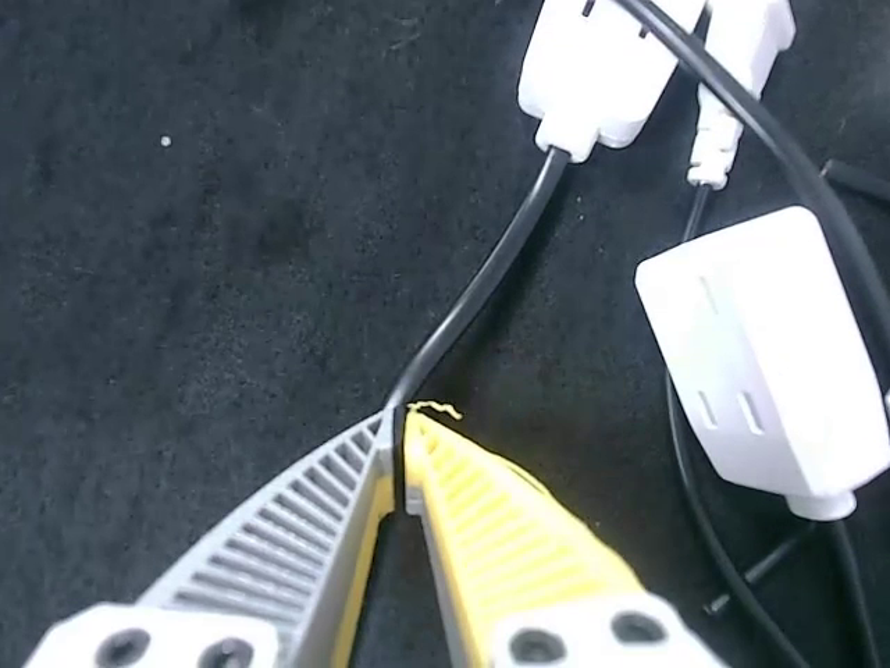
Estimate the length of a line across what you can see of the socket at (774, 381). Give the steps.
Real size: about 5.2 cm
Endpoints: (718, 231), (826, 519)
Size in the image = sqrt((826 - 718)^2 + (519 - 231)^2) = 308 px
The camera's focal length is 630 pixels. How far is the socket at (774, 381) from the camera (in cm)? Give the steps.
Depth = focal length * real size / size in the image = 630 * 5.2 / 308 = 10.6 cm
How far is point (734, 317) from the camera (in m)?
0.105
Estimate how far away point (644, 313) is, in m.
0.141
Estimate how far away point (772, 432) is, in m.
0.107
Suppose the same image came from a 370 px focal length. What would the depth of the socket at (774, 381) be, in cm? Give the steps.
Depth = focal length * real size / size in the image = 370 * 5.2 / 308 = 6.2 cm
